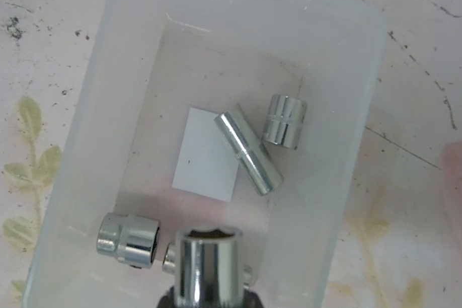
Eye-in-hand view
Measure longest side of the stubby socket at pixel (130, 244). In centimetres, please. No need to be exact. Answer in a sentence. The actual length of the stubby socket at pixel (130, 244) is close to 3 cm.
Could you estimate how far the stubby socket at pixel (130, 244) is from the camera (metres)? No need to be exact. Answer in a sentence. The z-distance from the camera to the stubby socket at pixel (130, 244) is 0.17 m.
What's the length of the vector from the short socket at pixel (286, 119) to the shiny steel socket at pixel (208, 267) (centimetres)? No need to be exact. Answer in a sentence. As the crow flies, the short socket at pixel (286, 119) to the shiny steel socket at pixel (208, 267) is 12 cm.
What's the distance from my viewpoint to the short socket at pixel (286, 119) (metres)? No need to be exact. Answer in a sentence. The distance between the lens and the short socket at pixel (286, 119) is 0.18 m.
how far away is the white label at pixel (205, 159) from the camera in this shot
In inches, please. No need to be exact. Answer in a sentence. From the viewpoint of this photo, the white label at pixel (205, 159) is 8 in away.
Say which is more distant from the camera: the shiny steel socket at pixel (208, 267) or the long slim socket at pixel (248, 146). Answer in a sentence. For the shiny steel socket at pixel (208, 267) versus the long slim socket at pixel (248, 146), the deeper object is the long slim socket.
